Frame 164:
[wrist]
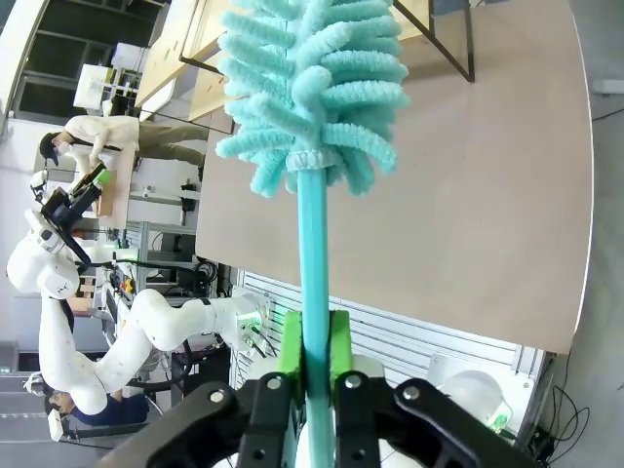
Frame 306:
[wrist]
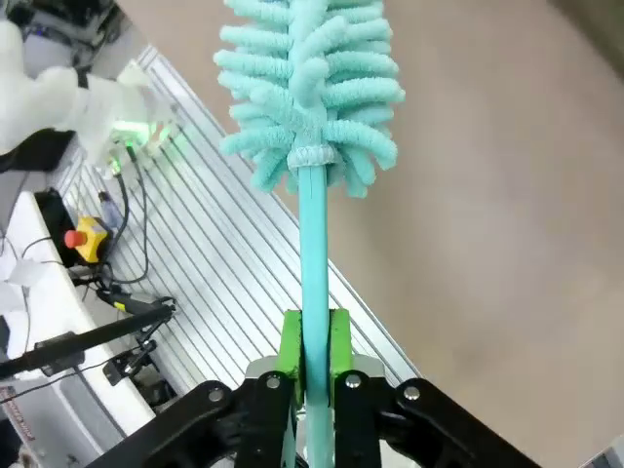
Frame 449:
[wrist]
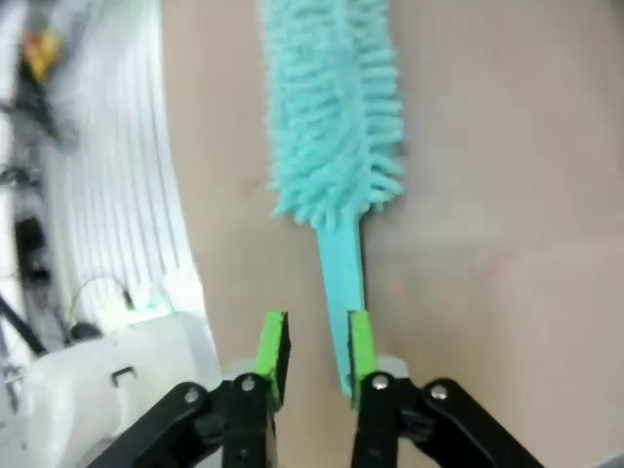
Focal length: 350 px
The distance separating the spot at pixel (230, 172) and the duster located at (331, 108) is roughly 0.125 m.
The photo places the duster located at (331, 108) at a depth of 0.222 m.
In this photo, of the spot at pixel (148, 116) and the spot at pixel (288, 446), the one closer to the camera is the spot at pixel (288, 446).
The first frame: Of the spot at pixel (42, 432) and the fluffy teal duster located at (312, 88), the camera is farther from the spot at pixel (42, 432).
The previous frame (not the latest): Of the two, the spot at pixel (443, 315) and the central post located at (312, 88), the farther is the spot at pixel (443, 315).
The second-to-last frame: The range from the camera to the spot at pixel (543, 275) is 0.340 m.
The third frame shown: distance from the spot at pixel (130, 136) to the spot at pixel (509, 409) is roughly 0.633 m
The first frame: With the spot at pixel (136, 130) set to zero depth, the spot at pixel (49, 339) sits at -1.694 m.
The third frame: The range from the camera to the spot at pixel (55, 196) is 0.599 m.
